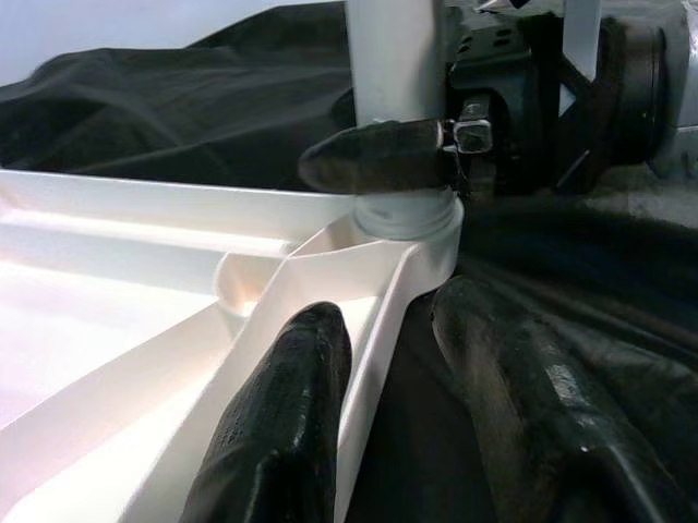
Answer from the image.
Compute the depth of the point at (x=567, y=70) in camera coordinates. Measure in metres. approximately 0.138 metres
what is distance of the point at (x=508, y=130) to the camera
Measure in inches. approximately 5.8 inches
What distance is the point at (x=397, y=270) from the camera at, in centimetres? approximately 17.8 centimetres
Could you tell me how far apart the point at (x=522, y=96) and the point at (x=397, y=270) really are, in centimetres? approximately 7.7 centimetres
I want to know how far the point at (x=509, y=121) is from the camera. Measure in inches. approximately 5.7 inches
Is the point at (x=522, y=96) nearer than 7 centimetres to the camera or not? no
